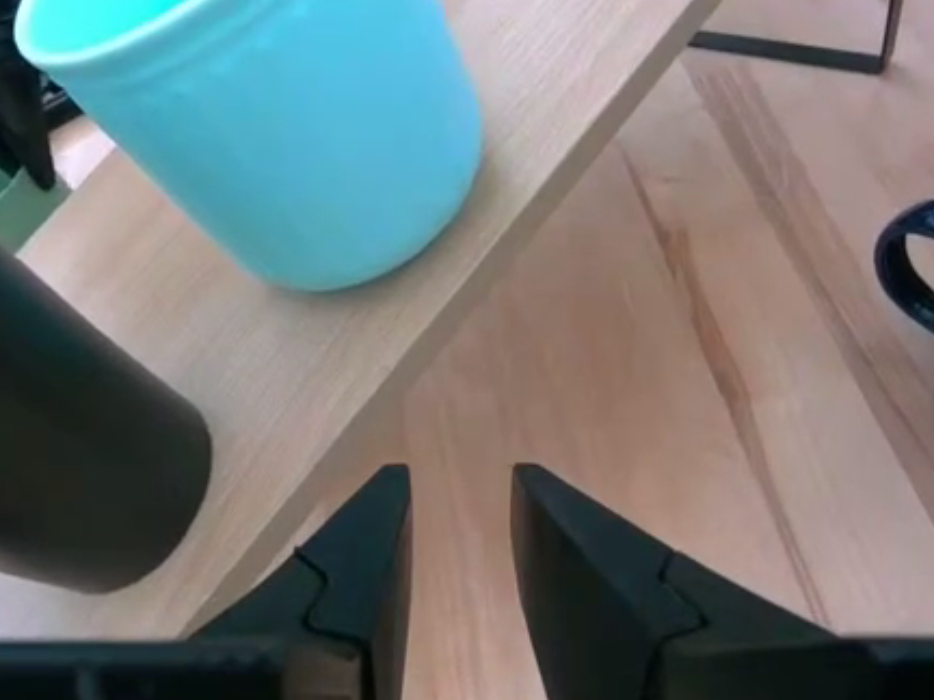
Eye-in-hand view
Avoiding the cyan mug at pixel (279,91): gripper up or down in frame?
Down
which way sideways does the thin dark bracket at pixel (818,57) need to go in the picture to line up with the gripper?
Left
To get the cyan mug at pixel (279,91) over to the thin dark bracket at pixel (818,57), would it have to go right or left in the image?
Right
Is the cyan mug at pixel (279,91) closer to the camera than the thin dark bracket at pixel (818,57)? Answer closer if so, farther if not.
Closer
